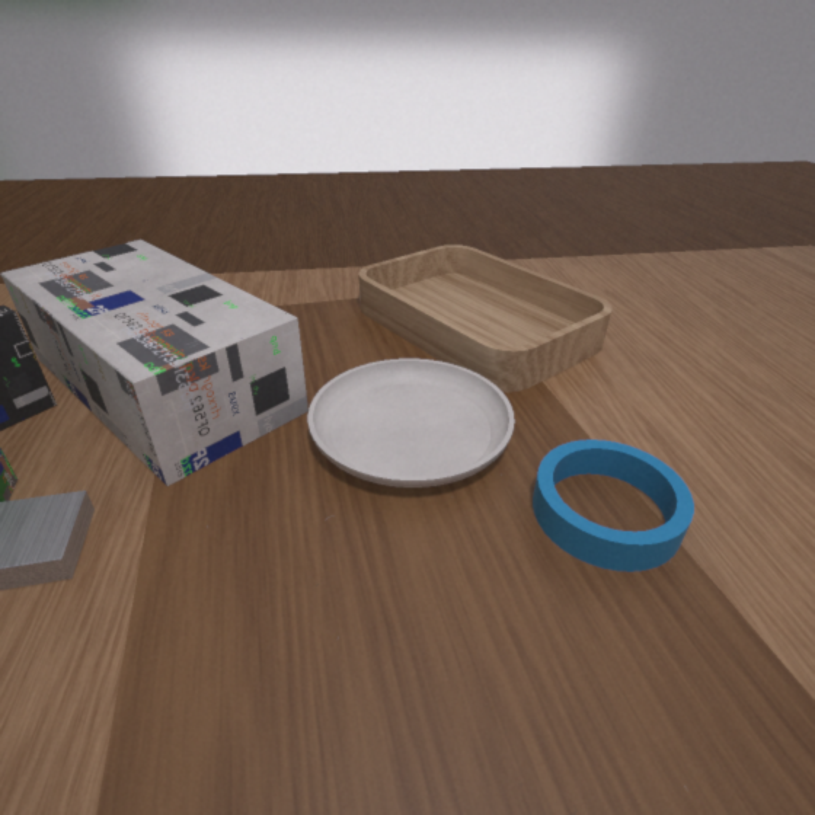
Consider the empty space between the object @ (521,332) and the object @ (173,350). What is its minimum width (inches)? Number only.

5.6

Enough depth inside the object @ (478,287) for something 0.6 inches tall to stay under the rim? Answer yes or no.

Yes.

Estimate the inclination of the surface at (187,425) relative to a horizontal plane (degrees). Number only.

90

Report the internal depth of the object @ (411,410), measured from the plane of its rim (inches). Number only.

0.6

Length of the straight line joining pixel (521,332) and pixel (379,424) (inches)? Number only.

8.2

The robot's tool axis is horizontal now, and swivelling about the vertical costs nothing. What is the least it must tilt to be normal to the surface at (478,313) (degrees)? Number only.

90

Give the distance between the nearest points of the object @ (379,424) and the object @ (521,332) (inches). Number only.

0.6

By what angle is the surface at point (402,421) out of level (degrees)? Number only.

0

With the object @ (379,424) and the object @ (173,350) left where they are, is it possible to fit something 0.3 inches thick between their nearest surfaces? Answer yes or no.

Yes.

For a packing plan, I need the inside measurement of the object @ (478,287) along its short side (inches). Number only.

5.9

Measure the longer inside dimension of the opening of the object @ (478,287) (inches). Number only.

8.8

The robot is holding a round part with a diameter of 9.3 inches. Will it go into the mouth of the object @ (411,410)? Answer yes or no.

No.

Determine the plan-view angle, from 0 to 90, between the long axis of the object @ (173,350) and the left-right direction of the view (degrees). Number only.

43

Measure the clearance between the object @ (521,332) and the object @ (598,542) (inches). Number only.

4.0

